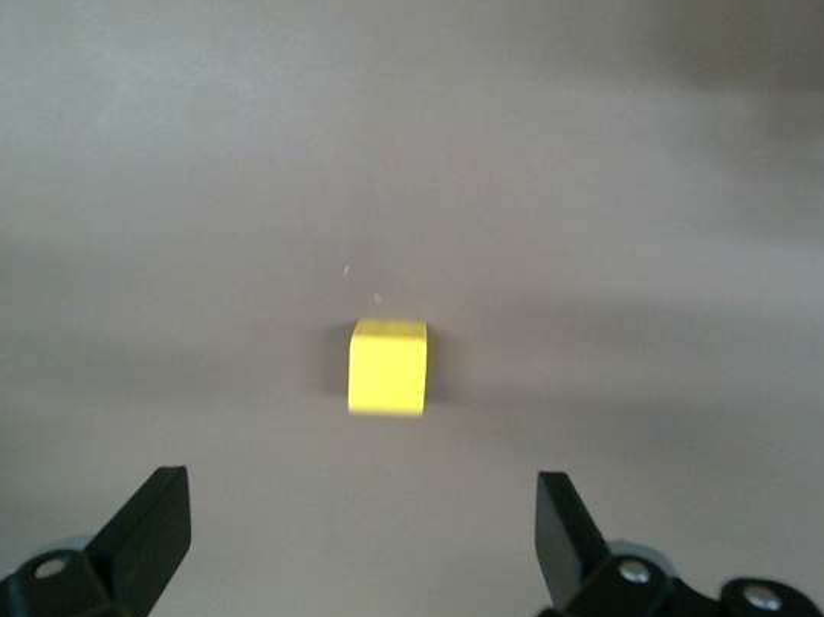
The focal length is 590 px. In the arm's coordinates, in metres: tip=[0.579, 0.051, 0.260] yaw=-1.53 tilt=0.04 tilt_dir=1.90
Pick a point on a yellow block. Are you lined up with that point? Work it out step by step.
Yellow block: at (389, 348)
Where the gripper would land: (402, 307)
Error right in the image ≈ -0.007 m
Error up in the image ≈ -0.017 m
Image right, in the arm's axes = (cos(yaw), sin(yaw)) = (cos(-1.53), sin(-1.53)) = (0.041, -0.999)
Image up, in the arm's axes = (-sin(yaw), cos(yaw)) = (0.999, 0.041)
Move = error right × image right + error up × image up = -0.007 × (0.041, -0.999) + (-0.017) × (0.999, 0.041) = (-0.017, 0.006) m
New position = tip + move = (0.579, 0.051) + (-0.017, 0.006) = (0.562, 0.057) m
Length of the move = √((-0.017)² + 0.006²) = 0.018 m
Lined up (within 0.02 m)? 0.018 < 0.02, so yes
